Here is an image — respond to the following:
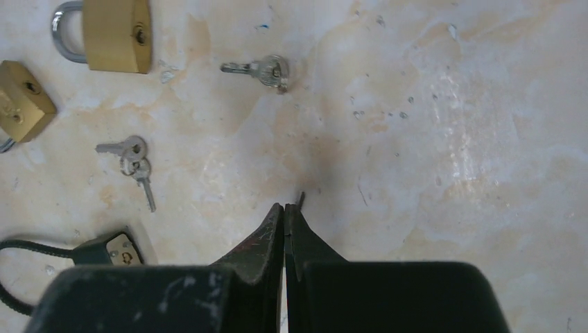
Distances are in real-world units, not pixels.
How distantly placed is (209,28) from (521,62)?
0.464 ft

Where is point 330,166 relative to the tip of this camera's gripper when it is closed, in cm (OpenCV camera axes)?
(2.2, -2.2, 0.2)

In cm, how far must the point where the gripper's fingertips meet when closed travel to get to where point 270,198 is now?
1.6

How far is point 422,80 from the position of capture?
0.13 meters

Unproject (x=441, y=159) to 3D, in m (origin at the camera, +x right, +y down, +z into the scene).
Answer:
(0.068, -0.004, 0.139)

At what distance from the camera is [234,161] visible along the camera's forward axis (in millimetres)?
161

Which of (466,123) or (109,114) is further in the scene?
(109,114)

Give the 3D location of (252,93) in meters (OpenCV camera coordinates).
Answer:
(-0.021, -0.038, 0.151)

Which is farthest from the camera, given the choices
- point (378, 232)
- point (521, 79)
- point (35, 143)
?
point (35, 143)

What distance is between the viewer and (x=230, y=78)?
0.15 m

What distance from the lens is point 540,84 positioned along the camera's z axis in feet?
0.41

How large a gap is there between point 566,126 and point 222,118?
156 mm

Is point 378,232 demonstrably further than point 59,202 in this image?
No

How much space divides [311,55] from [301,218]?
0.249 feet

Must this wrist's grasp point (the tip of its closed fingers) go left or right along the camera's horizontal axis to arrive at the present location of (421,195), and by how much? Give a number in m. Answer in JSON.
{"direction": "right", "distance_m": 0.065}

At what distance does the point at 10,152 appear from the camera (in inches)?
7.65

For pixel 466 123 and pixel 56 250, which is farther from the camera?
pixel 56 250

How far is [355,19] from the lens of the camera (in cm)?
13.3

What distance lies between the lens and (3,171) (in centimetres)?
19.9

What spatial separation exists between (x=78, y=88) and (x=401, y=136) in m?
0.18

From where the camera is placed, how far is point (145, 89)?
163mm

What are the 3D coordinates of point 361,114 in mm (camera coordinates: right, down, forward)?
(32, -26, 142)

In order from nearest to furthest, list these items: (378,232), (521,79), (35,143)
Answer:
1. (521,79)
2. (378,232)
3. (35,143)

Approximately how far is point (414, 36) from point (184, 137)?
0.409ft

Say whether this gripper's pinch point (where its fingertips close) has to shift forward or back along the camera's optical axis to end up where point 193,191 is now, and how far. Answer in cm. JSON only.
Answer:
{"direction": "forward", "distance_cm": 2.2}

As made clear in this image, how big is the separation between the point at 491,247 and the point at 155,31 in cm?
20.0

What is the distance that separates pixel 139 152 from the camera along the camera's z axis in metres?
0.17
